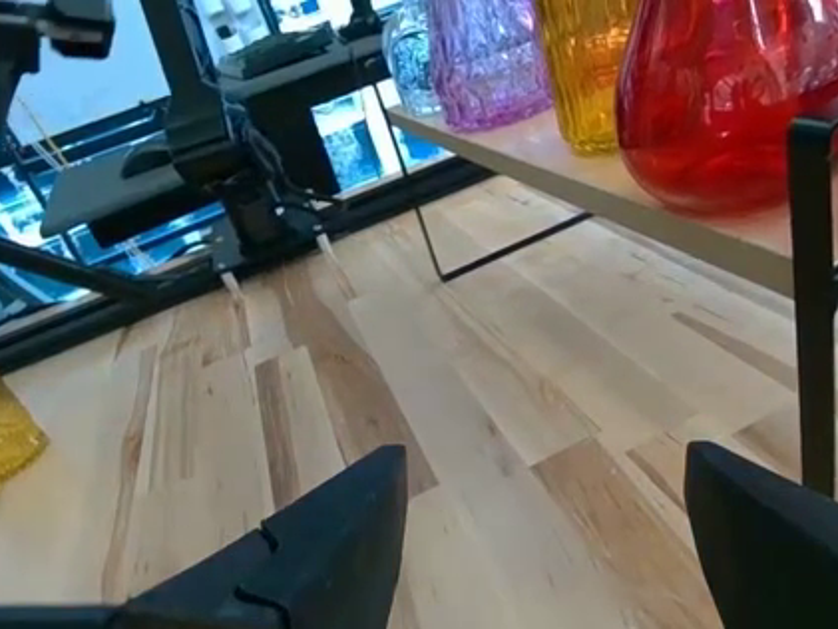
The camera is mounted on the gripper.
Prompt: Which would a tape measure from the camera show a bigger reading for, the red vase at pixel (735, 62) or the tall pink-purple vase at pixel (490, 82)?
A: the tall pink-purple vase
B: the red vase
Response: A

Prompt: If the tall pink-purple vase at pixel (490, 82) had been mistakenly moved to exactly where the red vase at pixel (735, 62) is, which way would it need to go back in the image, left or right?
A: right
B: left
Response: B

Prompt: If both were the same real size, which would look smaller in the photo: the tall pink-purple vase at pixel (490, 82) or the red vase at pixel (735, 62)?
A: the red vase
B: the tall pink-purple vase
Response: B

Prompt: Suppose the red vase at pixel (735, 62) got nudged directly away from the tall pink-purple vase at pixel (490, 82). Would it move to the right or left in the image?
A: left
B: right
Response: B

